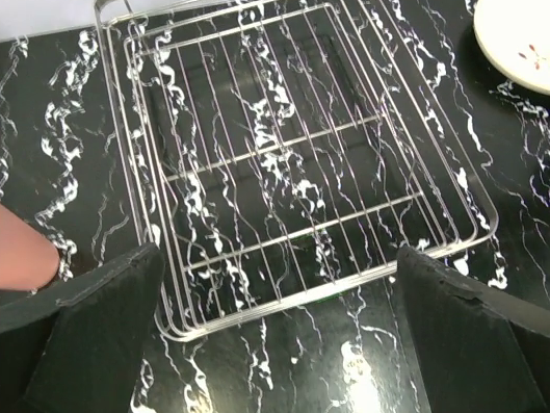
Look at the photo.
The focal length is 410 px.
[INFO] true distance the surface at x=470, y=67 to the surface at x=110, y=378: 57.9 centimetres
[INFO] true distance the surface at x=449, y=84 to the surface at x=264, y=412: 45.7 centimetres
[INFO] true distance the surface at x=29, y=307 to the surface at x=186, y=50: 54.3 centimetres
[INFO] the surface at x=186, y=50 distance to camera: 57.0 centimetres
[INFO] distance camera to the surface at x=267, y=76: 54.7 centimetres
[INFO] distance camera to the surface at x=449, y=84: 52.9 centimetres
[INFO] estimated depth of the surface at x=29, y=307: 8.8 centimetres
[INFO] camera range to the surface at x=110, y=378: 10.8 centimetres
